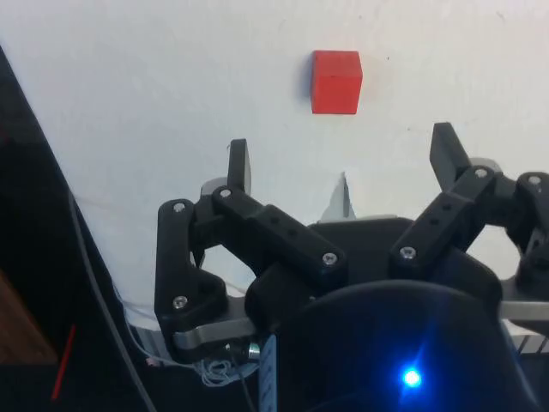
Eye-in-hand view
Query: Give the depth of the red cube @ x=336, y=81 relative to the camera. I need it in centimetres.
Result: About 54.3 cm.
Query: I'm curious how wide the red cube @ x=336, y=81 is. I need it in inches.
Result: About 2.1 in.
